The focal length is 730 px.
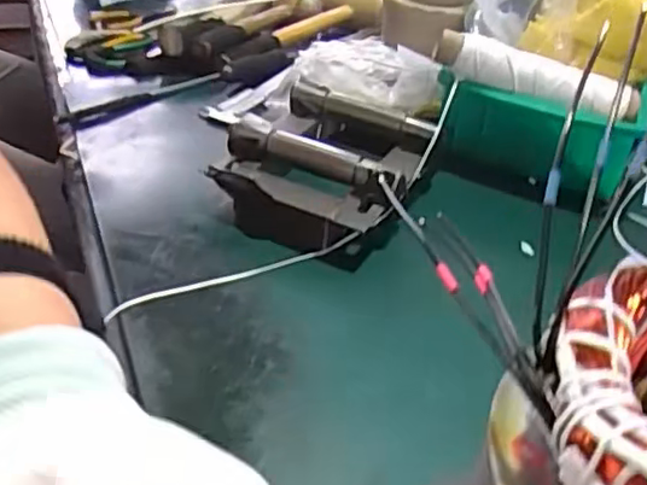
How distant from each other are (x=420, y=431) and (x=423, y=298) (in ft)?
0.361

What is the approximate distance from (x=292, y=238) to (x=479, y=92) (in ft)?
0.719

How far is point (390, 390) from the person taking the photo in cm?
43.1

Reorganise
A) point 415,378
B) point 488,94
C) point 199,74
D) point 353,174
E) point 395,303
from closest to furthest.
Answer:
point 415,378
point 395,303
point 353,174
point 488,94
point 199,74

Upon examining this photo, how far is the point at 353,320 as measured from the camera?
1.586 ft

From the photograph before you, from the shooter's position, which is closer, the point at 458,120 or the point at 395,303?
the point at 395,303

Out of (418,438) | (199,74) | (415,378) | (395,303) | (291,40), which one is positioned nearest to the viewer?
(418,438)

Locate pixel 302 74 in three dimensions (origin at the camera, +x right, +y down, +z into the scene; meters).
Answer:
(-0.021, -0.162, 0.685)

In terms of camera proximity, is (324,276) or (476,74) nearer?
(324,276)

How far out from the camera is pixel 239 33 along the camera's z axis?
2.639 ft

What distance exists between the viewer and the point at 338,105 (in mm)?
630

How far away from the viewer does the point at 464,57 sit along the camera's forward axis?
612 mm

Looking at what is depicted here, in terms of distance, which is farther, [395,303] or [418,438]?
[395,303]

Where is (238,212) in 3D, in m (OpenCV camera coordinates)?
(-0.064, -0.023, 0.544)

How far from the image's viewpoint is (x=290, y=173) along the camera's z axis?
55.5cm

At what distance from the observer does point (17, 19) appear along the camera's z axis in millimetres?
2105

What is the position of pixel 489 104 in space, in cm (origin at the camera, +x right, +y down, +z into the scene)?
(14.1, -11.9, 61.8)

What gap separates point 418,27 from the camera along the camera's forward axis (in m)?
0.854

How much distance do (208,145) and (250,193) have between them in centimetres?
12.8

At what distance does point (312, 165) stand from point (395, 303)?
0.422 feet

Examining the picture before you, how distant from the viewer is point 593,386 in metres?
0.189

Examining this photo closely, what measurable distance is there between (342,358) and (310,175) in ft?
0.518

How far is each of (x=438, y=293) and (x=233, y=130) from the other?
21.1 cm
